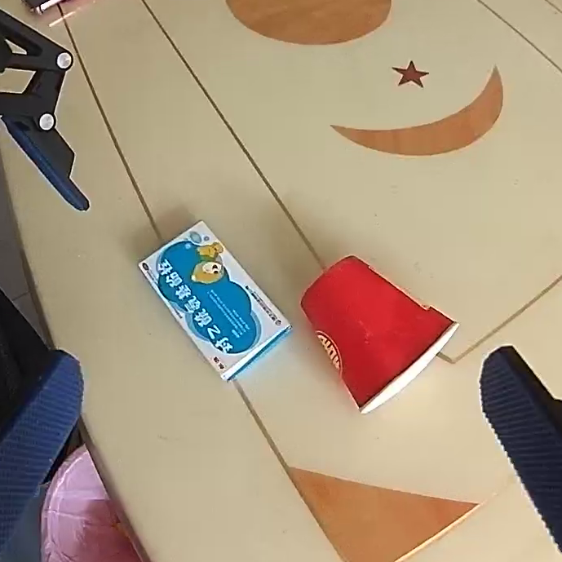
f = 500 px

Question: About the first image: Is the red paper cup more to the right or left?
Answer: Right

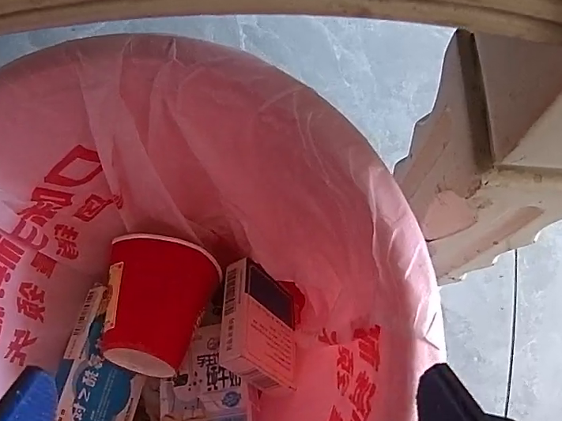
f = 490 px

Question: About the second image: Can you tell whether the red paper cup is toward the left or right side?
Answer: Left

